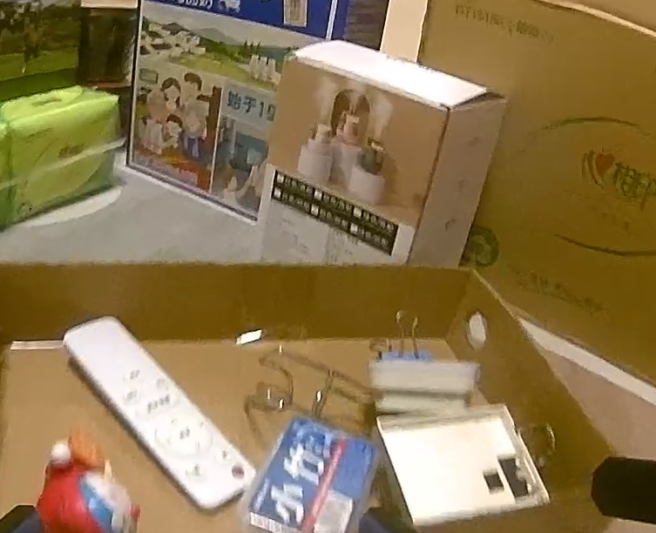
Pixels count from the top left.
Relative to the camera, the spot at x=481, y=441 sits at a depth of 0.352 m.
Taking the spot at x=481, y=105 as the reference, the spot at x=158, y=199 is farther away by 0.161 m.
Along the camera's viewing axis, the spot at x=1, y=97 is 0.517 m out.
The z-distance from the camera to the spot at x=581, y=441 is 0.349 m.
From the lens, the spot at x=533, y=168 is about 0.519 m away.
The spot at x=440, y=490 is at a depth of 0.318 m.
